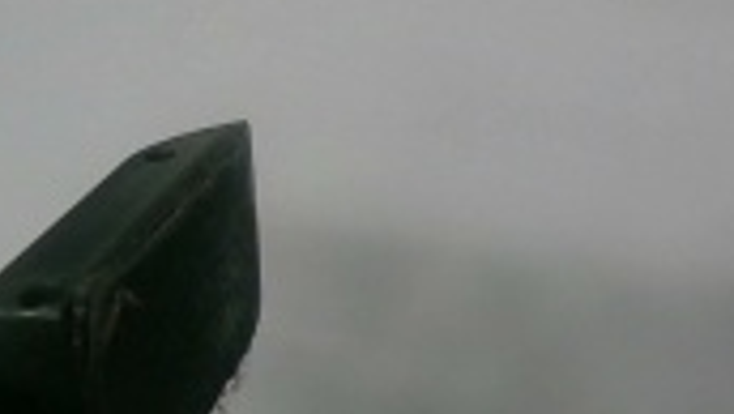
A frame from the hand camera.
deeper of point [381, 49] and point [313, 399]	Point [381, 49]
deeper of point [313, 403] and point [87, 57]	Point [87, 57]
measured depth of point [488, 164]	15.4 centimetres
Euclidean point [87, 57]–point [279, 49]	3.5 centimetres
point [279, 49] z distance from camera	17.3 centimetres
